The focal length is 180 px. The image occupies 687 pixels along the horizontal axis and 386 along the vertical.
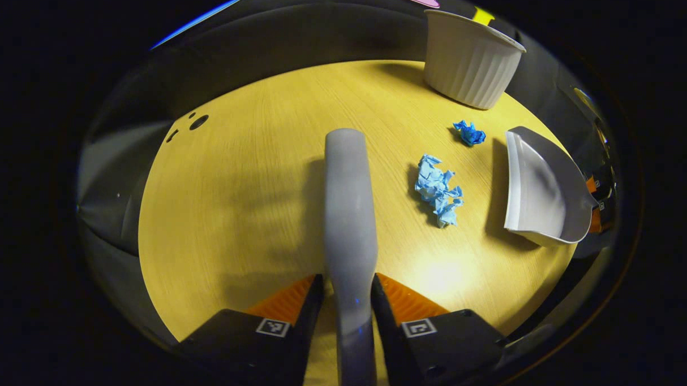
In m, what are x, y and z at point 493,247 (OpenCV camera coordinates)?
(0.164, 0.066, 0.140)

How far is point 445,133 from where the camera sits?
0.22 meters

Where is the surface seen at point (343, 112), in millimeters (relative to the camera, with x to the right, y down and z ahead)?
(-1, -136, 243)

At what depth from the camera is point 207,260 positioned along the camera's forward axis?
0.469 feet

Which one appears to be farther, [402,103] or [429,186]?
[402,103]

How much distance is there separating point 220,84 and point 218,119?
14.5 cm

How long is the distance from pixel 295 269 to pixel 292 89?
346mm

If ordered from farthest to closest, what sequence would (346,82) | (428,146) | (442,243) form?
(346,82)
(428,146)
(442,243)

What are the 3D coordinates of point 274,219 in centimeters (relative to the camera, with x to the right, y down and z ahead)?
(-6.7, 2.9, 16.6)

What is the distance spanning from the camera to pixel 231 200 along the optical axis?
17.8cm

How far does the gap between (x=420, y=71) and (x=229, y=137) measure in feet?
1.60

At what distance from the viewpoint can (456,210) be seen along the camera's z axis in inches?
6.47

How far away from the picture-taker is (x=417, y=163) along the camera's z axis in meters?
0.20

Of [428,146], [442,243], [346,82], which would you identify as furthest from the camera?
[346,82]

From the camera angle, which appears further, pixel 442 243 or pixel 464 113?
pixel 464 113

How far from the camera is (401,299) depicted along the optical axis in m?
0.09

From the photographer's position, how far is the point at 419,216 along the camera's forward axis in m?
0.16

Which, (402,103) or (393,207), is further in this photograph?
(402,103)

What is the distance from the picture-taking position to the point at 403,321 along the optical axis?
0.07 metres

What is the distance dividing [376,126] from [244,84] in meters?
0.38

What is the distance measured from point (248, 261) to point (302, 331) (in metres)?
0.11

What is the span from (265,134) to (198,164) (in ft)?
0.40

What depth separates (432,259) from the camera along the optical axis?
0.14 meters
